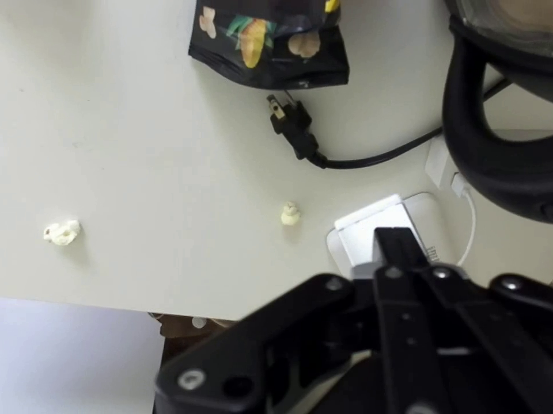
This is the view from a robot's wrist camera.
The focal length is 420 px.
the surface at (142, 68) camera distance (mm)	300
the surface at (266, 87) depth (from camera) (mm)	256
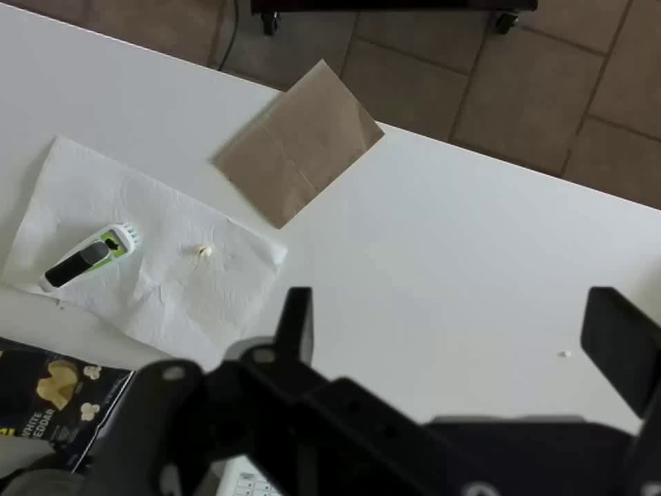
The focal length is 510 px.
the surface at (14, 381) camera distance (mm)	588
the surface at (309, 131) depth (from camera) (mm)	564
